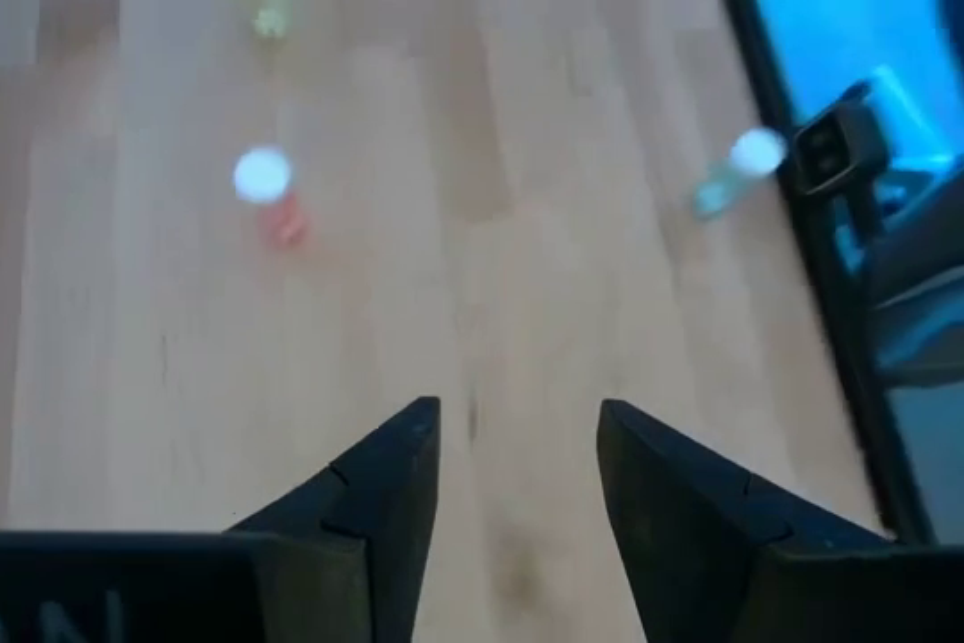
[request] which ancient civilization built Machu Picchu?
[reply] Machu Picchu was built by the Inca.
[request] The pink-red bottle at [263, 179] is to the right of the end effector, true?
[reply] no
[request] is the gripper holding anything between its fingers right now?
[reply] No, it's empty
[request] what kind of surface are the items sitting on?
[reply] They're on a light wood surface with visible plank-like strips.
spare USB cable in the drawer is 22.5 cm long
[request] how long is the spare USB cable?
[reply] The spare USB cable is 22.5 cm long.
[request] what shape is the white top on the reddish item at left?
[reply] Round
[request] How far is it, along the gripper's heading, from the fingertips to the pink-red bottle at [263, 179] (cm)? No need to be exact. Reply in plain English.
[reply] 20 cm forward.
